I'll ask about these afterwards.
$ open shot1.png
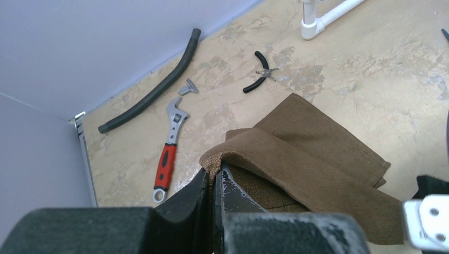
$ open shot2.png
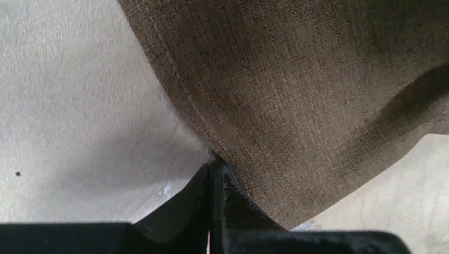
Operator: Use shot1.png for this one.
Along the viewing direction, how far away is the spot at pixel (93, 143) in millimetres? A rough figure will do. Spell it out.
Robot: Six hundred fourteen millimetres
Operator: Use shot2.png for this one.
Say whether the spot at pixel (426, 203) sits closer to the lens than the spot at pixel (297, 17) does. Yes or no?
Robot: No
